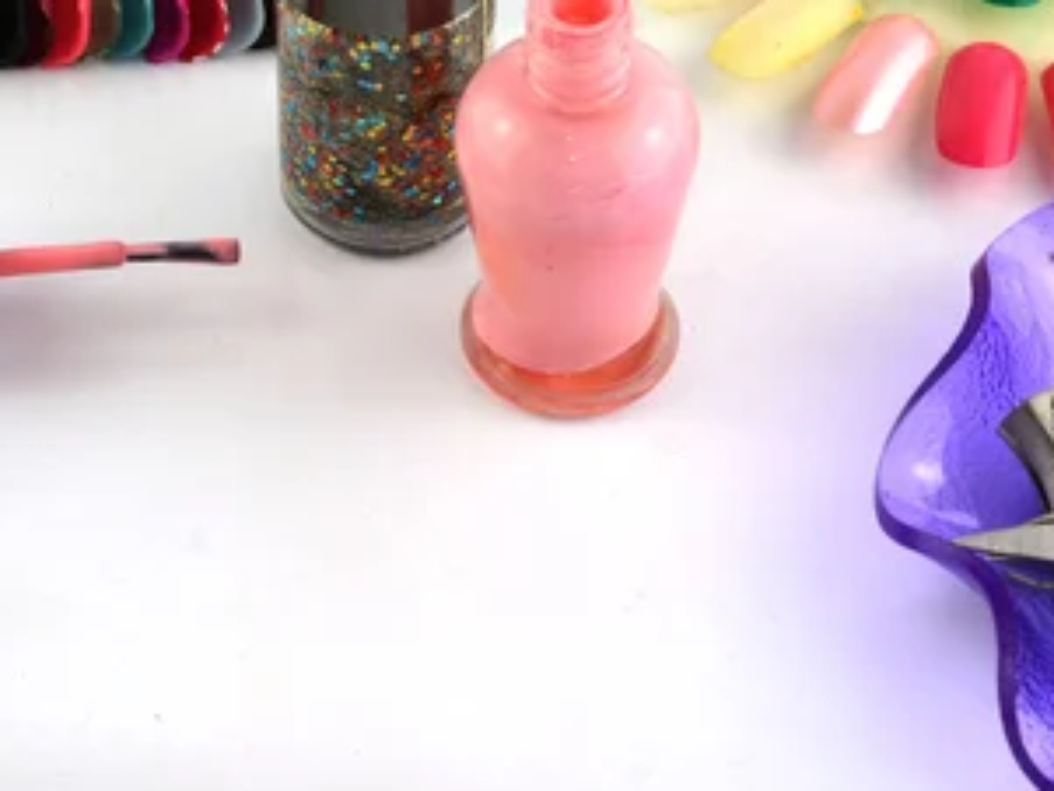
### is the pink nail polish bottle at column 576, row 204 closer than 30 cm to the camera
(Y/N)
N

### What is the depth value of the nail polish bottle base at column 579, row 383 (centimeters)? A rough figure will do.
48 cm

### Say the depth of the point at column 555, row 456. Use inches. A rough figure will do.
19 in

